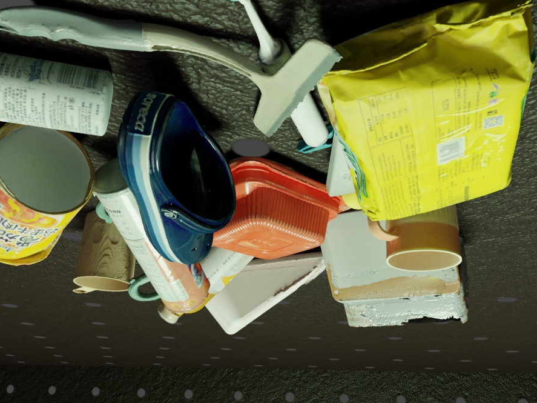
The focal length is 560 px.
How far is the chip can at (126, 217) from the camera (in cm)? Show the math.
Edges: (105, 163), (196, 308)
Physical size across the line of sight: about 21.1 cm
Size in pixels = sqrt((196 - 105)^2 + (308 - 163)^2) = 171 px
Depth = focal length * physical size / size in pixels = 560 * 21.1 / 171 = 69.1 cm
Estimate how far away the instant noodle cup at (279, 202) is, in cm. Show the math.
Edges: (232, 177), (346, 208)
Physical size across the line of sight: about 14.9 cm
Size in pixels = sqrt((346 - 232)^2 + (208 - 177)^2) = 118 px
Depth = focal length * physical size / size in pixels = 560 * 14.9 / 118 = 70.7 cm
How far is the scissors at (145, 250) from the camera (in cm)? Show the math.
Edges: (96, 209), (202, 286)
Physical size across the line of sight: about 18.1 cm
Size in pixels = sqrt((202 - 96)^2 + (286 - 209)^2) = 131 px
Depth = focal length * physical size / size in pixels = 560 * 18.1 / 131 = 77.4 cm
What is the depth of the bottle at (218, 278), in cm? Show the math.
Edges: (234, 252), (168, 322)
Physical size across the line of sight: about 14.3 cm
Size in pixels = sqrt((234 - 168)^2 + (322 - 252)^2) = 96 px
Depth = focal length * physical size / size in pixels = 560 * 14.3 / 96 = 83.4 cm
